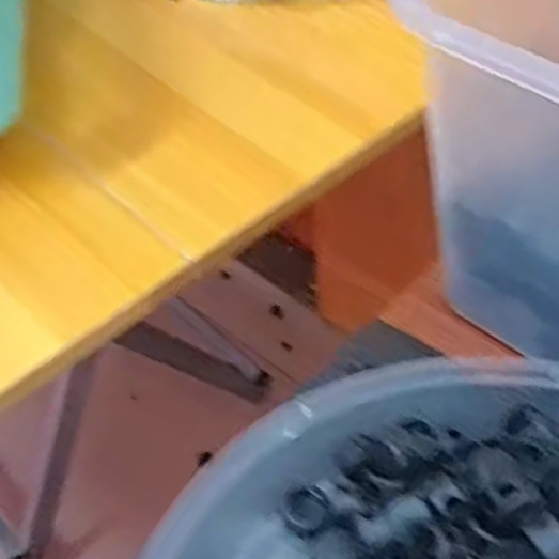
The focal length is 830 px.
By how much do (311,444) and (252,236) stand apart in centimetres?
20.7

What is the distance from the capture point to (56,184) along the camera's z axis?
1.616 feet

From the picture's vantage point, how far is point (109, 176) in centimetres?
50.2

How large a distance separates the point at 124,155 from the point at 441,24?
28.9 cm

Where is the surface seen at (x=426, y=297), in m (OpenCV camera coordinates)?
(0.066, 0.009, 0.377)

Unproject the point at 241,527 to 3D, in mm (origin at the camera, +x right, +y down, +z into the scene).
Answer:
(-13, 86, 282)

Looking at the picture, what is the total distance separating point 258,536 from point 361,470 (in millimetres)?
44

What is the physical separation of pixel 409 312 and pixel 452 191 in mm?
79

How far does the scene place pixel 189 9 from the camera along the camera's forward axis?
602 mm

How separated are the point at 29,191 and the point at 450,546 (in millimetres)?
334

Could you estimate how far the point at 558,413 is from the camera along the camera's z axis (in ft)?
1.07

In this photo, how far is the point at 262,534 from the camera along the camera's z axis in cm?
28.9

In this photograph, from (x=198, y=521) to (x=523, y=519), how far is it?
0.10 metres

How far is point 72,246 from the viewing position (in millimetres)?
512

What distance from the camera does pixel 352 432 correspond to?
29.5 cm

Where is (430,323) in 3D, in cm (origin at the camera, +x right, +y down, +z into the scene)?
(6.8, 2.0, 37.9)

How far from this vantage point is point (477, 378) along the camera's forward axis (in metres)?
0.29

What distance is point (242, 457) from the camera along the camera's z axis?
0.28m
